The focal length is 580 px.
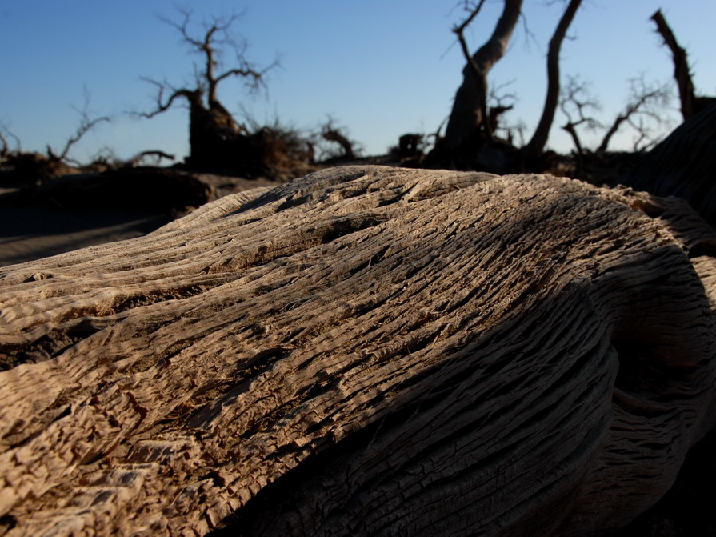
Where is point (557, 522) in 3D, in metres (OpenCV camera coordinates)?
(0.72, 0.92, 2.11)

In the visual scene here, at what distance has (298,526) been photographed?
4.89 ft

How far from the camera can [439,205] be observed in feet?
9.05

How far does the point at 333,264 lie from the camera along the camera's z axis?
86.8 inches

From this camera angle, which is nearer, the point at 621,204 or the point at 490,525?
the point at 490,525

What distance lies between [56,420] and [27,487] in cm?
18

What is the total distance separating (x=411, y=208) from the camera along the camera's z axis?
8.95ft

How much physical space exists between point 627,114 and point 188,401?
1436cm

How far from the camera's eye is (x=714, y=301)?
3242 millimetres

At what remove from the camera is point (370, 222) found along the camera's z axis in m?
2.58

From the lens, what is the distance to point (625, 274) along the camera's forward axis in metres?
2.64

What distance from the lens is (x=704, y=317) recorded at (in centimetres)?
290

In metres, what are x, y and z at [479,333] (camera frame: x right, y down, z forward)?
(0.43, 0.23, 2.07)

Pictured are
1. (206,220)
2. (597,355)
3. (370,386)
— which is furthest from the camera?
(206,220)

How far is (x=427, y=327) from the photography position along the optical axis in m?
2.01

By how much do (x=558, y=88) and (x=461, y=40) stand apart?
74.5 inches

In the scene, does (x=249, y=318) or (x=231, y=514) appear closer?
(x=231, y=514)

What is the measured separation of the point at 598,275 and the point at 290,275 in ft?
4.43

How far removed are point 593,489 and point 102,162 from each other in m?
12.6

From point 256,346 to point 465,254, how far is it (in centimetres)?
102

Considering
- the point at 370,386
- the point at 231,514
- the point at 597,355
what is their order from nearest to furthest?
the point at 231,514, the point at 370,386, the point at 597,355

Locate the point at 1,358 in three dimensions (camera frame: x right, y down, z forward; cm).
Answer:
(-94, 24, 151)
